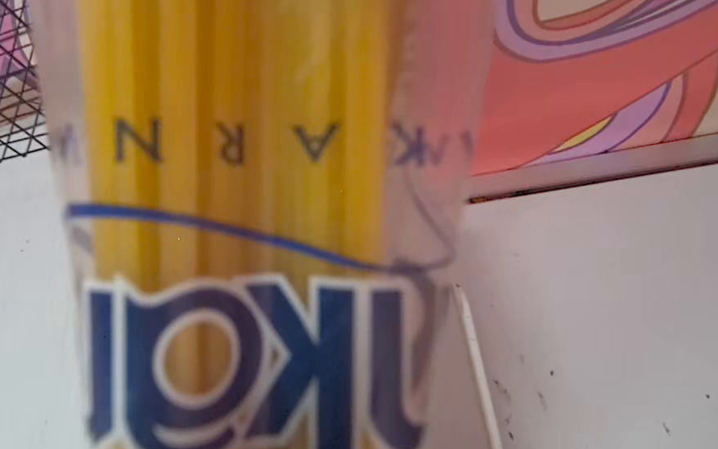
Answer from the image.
Q: depth of the spot at pixel column 47, row 410
A: ~16.3 cm
Q: Say the depth of the spot at pixel column 38, row 393.
A: ~16.6 cm
Q: The spot at pixel column 47, row 410 from the spot at pixel column 528, row 374, distance?
A: ~38.8 cm
Q: Tell me the distance between the spot at pixel column 38, row 393 and the spot at pixel column 634, row 239.
A: ~46.1 cm
Q: Tell me the distance from the viewpoint to the spot at pixel column 679, row 57.
A: ~46.2 cm
